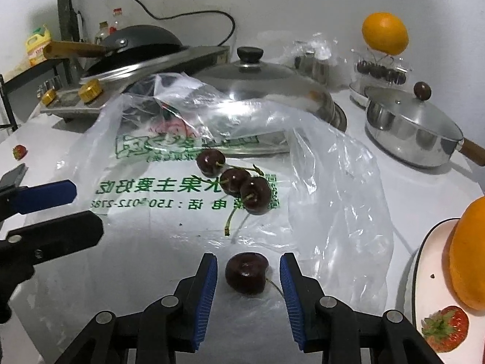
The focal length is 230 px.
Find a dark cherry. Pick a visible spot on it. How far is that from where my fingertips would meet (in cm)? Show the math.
Where the fingertips would meet: at (249, 262), depth: about 12.9 cm
Dark cherry: at (247, 277), depth: about 13.3 cm
Forward = object depth - fingertip depth = 13.3 - 12.9 = 0.4 cm
Right of the fingertips: about -0.2 cm
Down from the fingertips: about 1.1 cm
Straight-line distance = sqrt(forward^2 + right^2 + down^2) = sqrt(0.4^2 + (-0.2)^2 + 1.1^2) = 1.2 cm
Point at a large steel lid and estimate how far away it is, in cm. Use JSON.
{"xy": [262, 85], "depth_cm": 27.9}
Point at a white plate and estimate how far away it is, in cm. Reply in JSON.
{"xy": [431, 253], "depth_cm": 13.9}
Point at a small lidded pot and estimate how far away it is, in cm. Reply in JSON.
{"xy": [409, 125], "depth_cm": 21.4}
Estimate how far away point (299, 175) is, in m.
0.19
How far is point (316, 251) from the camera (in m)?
0.14
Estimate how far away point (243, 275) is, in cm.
13.4
